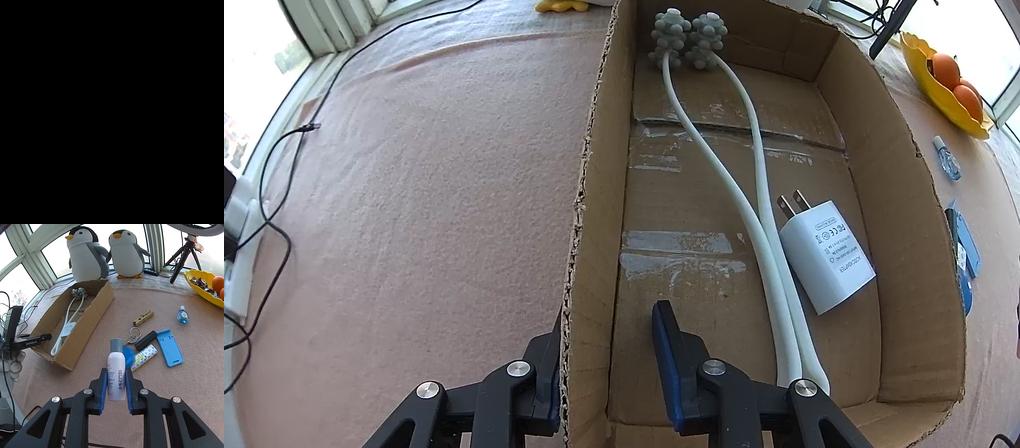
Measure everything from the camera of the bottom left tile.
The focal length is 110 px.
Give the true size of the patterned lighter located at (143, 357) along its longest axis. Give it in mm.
53 millimeters.
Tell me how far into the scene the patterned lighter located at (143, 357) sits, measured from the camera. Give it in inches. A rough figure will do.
8 inches.
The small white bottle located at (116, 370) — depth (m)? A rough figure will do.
0.11 meters.
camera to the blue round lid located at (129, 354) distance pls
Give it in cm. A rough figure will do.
19 centimeters.
